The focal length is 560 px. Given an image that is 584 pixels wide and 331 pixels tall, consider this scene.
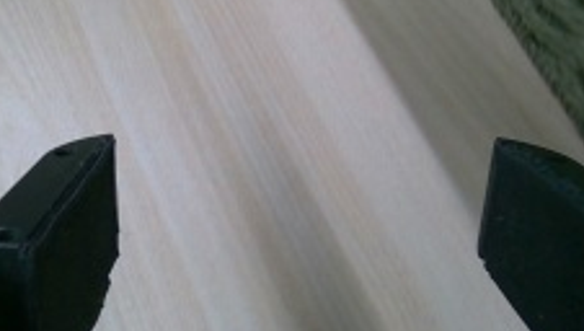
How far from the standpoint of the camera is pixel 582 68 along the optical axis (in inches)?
6.30

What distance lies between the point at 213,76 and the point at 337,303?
3.20 inches

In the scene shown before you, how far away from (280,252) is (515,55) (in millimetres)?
96

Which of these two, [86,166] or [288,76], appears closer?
[86,166]

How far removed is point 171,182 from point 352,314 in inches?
2.64

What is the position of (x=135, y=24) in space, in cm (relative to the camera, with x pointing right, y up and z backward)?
(-5.5, 4.9, -19.0)

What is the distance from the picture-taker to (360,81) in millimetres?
182

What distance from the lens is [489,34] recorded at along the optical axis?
184mm

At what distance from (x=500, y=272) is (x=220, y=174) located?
0.316 ft

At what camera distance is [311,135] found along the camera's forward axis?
0.178 m

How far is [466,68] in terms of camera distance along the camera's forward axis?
0.594 feet

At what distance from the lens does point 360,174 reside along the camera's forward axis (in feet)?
0.571

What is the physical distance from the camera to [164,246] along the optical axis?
171 millimetres

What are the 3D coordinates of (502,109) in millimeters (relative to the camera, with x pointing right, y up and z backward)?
(64, 17, -177)

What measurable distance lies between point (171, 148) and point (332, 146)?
5.1 centimetres

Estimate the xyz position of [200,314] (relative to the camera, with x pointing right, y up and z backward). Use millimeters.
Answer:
(-27, -43, -166)

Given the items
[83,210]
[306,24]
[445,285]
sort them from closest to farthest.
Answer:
[83,210]
[445,285]
[306,24]

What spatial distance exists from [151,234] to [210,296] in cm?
2.6

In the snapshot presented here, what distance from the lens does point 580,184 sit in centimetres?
8.4

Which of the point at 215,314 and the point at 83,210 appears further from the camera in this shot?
the point at 215,314

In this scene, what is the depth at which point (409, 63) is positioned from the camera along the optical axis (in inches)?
7.18

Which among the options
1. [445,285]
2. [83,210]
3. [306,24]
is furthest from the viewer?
[306,24]
